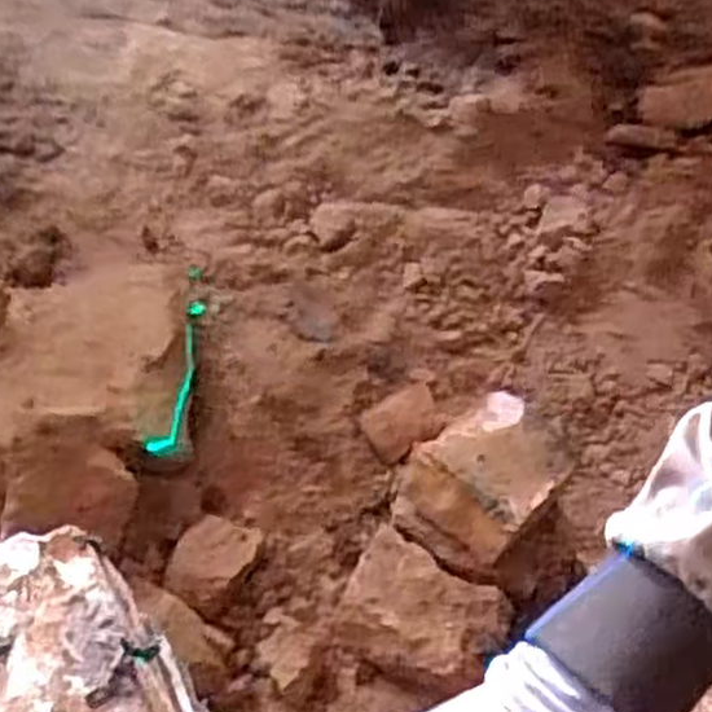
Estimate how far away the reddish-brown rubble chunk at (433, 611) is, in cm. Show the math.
Opposite edges: (359, 557), (505, 644)
Real size ≈ 14.4 cm
Apparent size = √((505 - 359)² + (644 - 557)²) = 170 px
Focal length ≈ 1010 px
Depth = focal length · real size / apparent size = 1010 · 14.4 / 170 = 85.6 cm
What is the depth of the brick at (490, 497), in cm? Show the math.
Opposite edges: (537, 414), (427, 551)
Real size ≈ 15.5 cm
Apparent size = √((537 - 427)² + (551 - 414)²) = 176 px
Depth = focal length · real size / apparent size = 1010 · 15.5 / 176 = 88.9 cm
